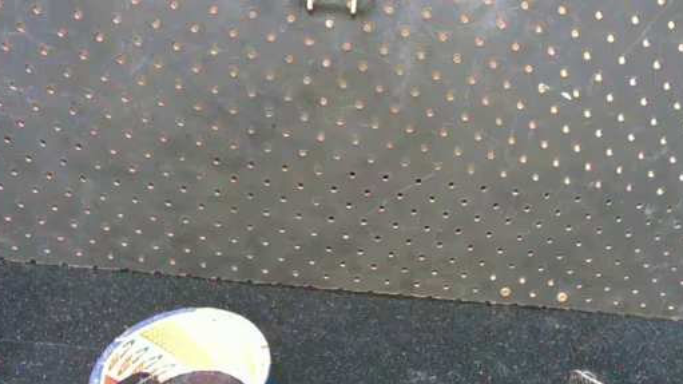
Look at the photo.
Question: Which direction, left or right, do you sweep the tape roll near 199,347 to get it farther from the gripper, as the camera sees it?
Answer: Left.

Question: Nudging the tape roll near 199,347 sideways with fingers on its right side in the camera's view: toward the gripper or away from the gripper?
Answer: Away from the gripper.

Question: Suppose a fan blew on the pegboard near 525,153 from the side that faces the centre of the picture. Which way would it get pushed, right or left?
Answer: Right.

